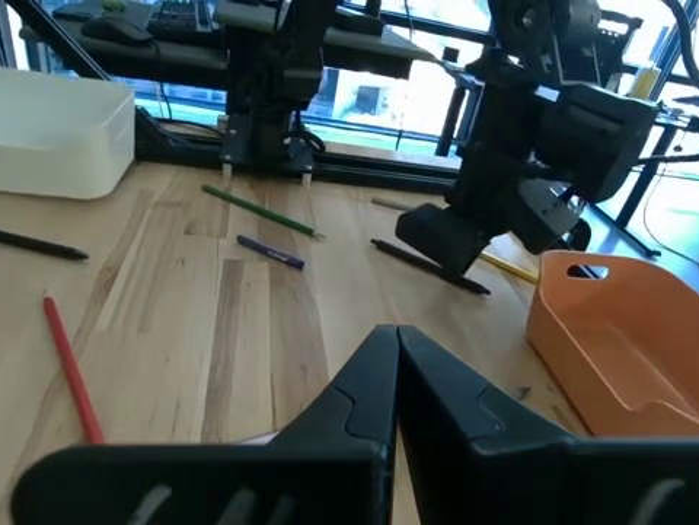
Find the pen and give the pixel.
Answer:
(428, 266)

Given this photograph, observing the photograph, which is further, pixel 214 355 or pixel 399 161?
pixel 399 161

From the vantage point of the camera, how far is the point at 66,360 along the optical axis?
319mm

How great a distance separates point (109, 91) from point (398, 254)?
385 millimetres

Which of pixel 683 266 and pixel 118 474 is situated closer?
pixel 118 474

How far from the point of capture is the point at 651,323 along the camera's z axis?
44.9 cm

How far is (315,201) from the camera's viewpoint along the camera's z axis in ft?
2.008

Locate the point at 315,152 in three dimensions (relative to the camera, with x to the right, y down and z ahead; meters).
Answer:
(-0.051, -0.163, 0.702)

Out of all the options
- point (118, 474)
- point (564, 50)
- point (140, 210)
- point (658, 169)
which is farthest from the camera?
point (658, 169)

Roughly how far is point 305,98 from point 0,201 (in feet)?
1.158

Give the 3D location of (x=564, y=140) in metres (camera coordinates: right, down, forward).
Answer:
(0.177, -0.100, 0.385)

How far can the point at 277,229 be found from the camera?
1.750 feet

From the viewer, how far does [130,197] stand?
0.531 metres

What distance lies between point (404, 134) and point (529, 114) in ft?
10.935

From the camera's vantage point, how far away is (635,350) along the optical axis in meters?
0.454

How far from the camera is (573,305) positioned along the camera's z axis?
0.463 metres

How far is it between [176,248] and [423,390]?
42.9 centimetres

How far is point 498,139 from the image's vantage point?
419 millimetres
